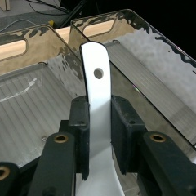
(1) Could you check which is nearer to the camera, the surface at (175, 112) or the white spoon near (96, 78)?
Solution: The white spoon near (96, 78) is closer to the camera.
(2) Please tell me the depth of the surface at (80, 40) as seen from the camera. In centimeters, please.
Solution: Approximately 27.2 cm.
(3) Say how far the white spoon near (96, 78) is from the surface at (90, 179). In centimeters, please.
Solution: Estimated: 5.1 cm.
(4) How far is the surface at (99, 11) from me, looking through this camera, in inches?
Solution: 45.6 in or so.
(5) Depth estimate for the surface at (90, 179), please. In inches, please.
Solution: About 3.5 in.
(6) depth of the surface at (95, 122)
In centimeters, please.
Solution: About 8.9 cm.
